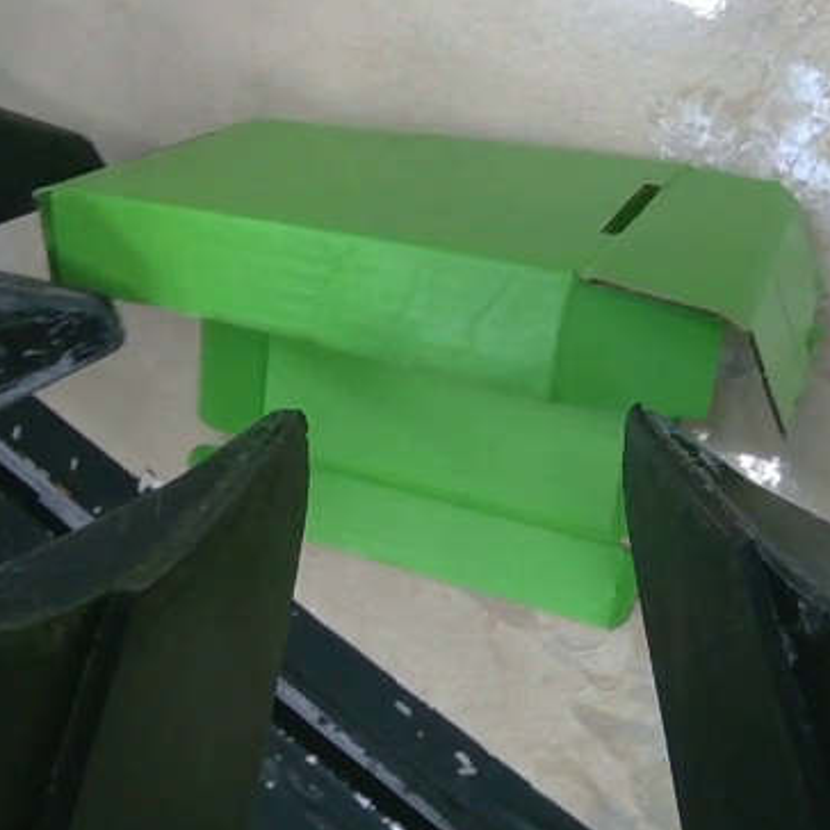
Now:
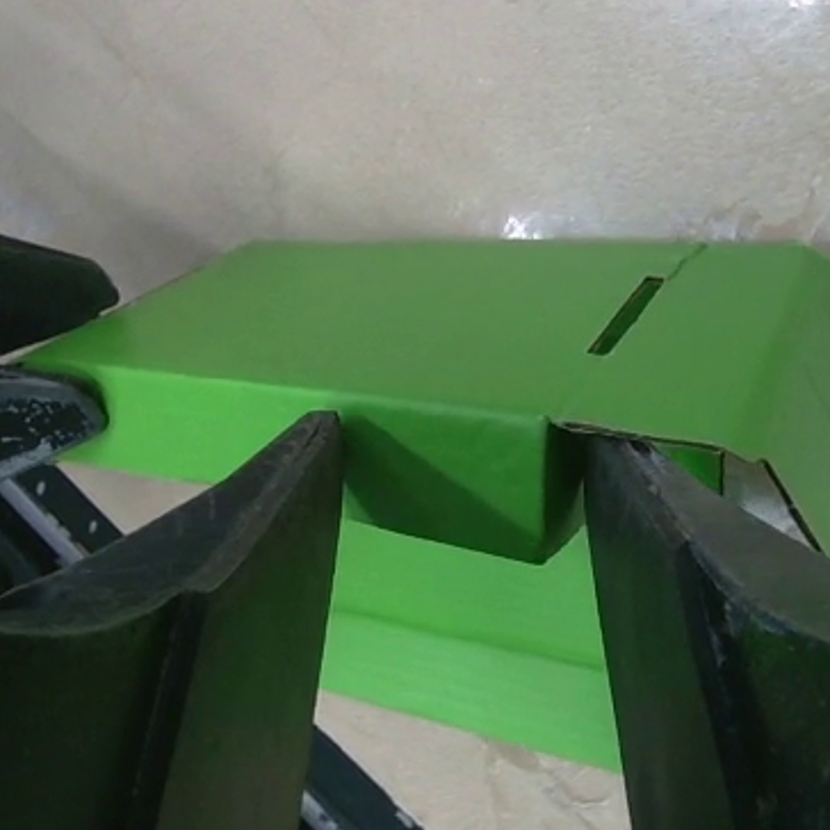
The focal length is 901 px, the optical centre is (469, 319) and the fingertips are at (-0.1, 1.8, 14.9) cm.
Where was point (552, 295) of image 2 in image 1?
[563, 184]
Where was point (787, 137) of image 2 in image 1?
[743, 21]
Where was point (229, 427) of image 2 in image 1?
[266, 268]
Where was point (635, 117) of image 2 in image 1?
[607, 12]
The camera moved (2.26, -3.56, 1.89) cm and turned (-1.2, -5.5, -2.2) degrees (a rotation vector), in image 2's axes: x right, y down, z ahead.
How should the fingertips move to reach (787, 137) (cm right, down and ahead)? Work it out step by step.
In image 1: (743, 21)
Lens distortion: small
Without the rotation = (743, 21) rotated by (1.2, 5.5, 2.2) degrees = (855, 2)
Shift in y = 2 - 137 = -135 px
Pixels from centre = 2 - 319 = -317 px
Depth = (focal length * move down - pixels from centre * move ahead) / shift = (901 * (-3.56) - (-317) * 1.89) / (-135) = (-3207.56 - (-599.13)) / (-135) = -2608.43 / (-135) = 19.3 cm
Right of the camera = (x - centre x) * depth / focal length = (787 - 469) * 19.3 / 901 = 6.8 cm
Down from the camera = (y - centre y) * depth / focal length = (137 - 319) * 19.3 / 901 = -3.9 cm
Offset = (right, down, depth) - fingertips = (6.8, -3.9, 19.3) - (-0.1, 1.8, 14.9) = (6.9, -5.7, 4.4) cm
Between the fingers? no
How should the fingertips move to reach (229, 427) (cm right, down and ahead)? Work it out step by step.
In image 1: (266, 268)
Lens distortion: small
Without the rotation = (266, 268) rotated by (1.2, 5.5, 2.2) degrees = (357, 244)
Shift in y = 244 - 427 = -183 px
Pixels from centre = 244 - 319 = -75 px
Depth = (focal length * move down - pixels from centre * move ahead) / shift = (901 * (-3.56) - (-75) * 1.89) / (-183) = (-3207.56 - (-141.75)) / (-183) = -3065.81 / (-183) = 16.8 cm
Right of the camera = (x - centre x) * depth / focal length = (229 - 469) * 16.8 / 901 = -4.5 cm
Down from the camera = (y - centre y) * depth / focal length = (427 - 319) * 16.8 / 901 = 2.0 cm
Offset = (right, down, depth) - fingertips = (-4.5, 2.0, 16.8) - (-0.1, 1.8, 14.9) = (-4.4, 0.2, 1.9) cm
Between the fingers? maybe
